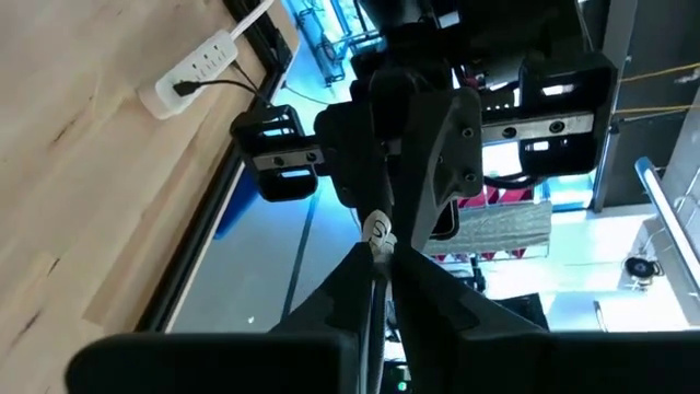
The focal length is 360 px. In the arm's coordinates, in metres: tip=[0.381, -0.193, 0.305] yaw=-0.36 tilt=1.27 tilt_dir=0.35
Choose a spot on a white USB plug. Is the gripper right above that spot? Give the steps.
White USB plug: at (376, 231)
Going straight down, the gripper lands: left of the image
Error right in the image ≈ -0.002 m
Error up in the image ≈ 0.008 m
Image right, in the arm's axes = (cos(yaw), sin(yaw)) = (cos(-0.36), sin(-0.36)) = (0.936, -0.352)
Image up, in the arm's axes = (-sin(yaw), cos(yaw)) = (0.352, 0.936)
Move = error right · image right + error up · image up = -0.002 · (0.936, -0.352) + 0.008 · (0.352, 0.936) = (0.001, 0.008) m
New position = tip + move = (0.381, -0.193) + (0.001, 0.008) = (0.382, -0.185) m
Distance to move = √(0.001² + 0.008²) = 0.008 m
Lined up (within 0.02 m)? 0.008 < 0.02, so yes
